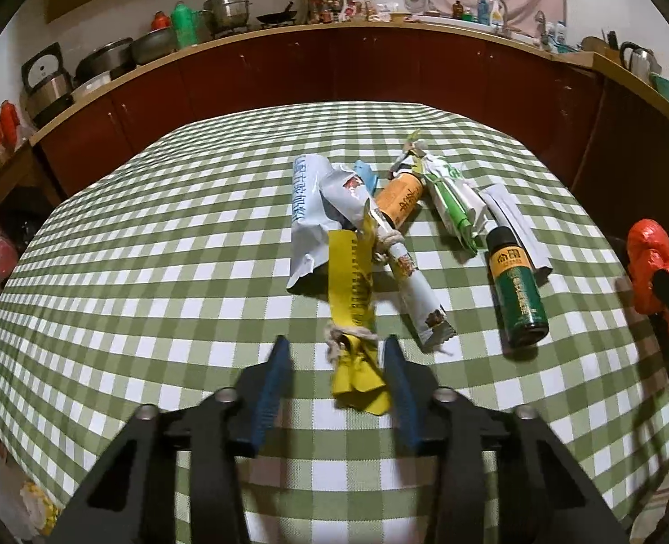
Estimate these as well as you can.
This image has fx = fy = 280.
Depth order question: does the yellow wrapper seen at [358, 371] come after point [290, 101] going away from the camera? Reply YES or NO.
NO

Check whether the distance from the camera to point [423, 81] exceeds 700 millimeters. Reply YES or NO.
YES

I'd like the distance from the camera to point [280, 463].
98 millimeters

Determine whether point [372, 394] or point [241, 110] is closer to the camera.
point [372, 394]

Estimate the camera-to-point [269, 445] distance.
103 millimeters

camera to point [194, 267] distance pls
176 millimeters

